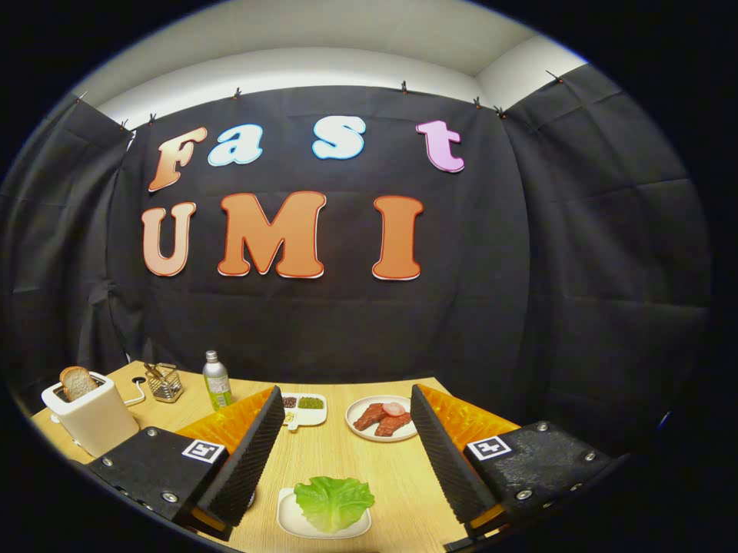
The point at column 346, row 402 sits 59.8 cm from the camera.
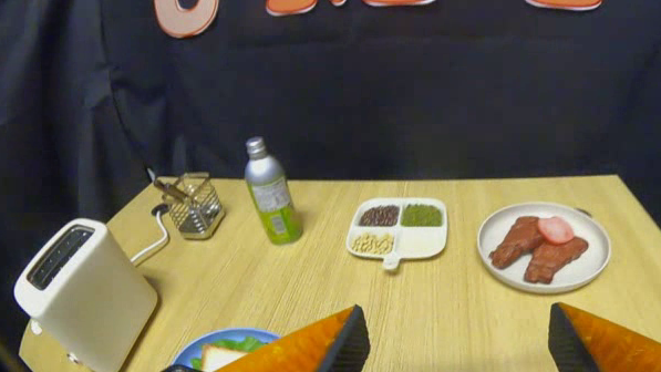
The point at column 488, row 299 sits 40.9 cm from the camera.
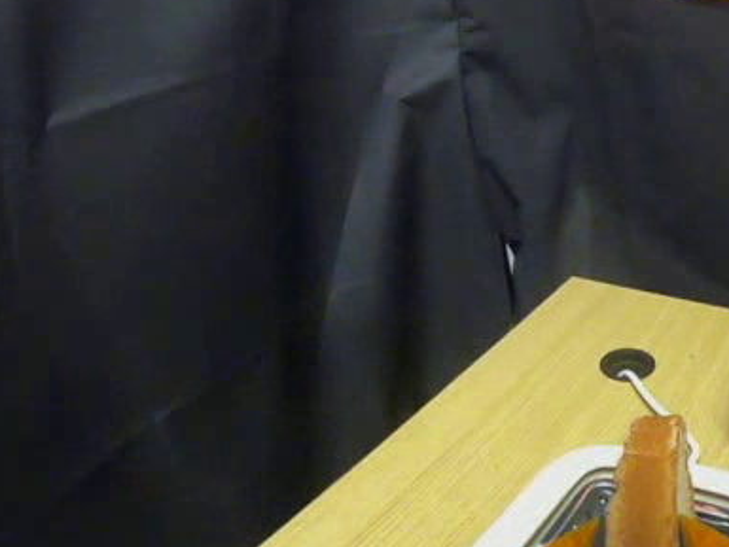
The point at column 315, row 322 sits 84.5 cm from the camera.
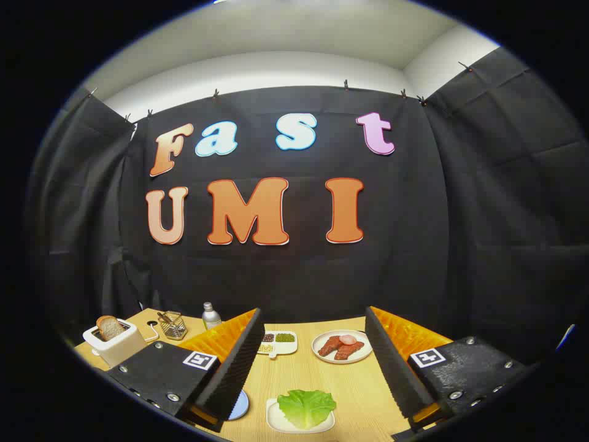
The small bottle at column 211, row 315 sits 52.2 cm from the camera.
